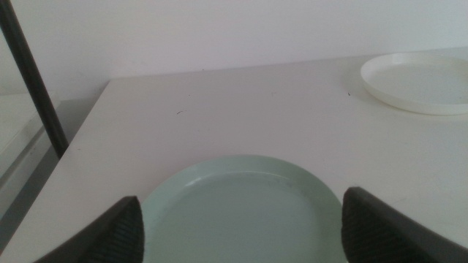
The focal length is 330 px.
Are the gripper fingertips closer than 80 cm to the dark pole at (33, 80)?
yes
If the gripper moves 9 cm in the direction it points, is it still short of the mint green bowl at (241, 212), or not?
yes
